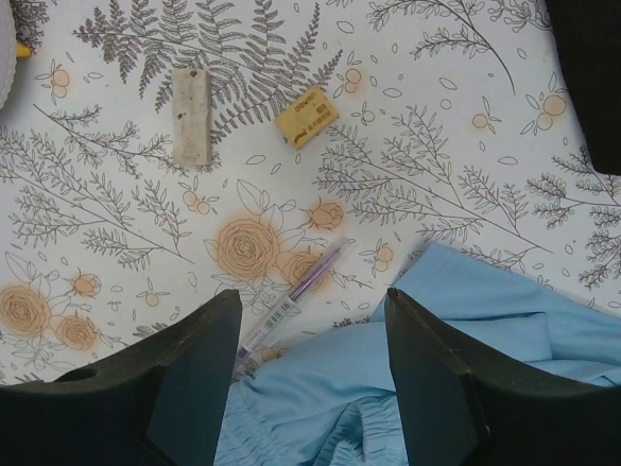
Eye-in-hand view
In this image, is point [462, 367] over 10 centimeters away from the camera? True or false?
False.
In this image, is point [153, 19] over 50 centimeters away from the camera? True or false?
False.
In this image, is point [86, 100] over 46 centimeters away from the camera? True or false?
False.
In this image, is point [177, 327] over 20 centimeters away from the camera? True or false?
False.
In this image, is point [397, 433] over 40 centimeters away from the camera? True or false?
False.
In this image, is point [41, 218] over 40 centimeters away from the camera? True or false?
False.
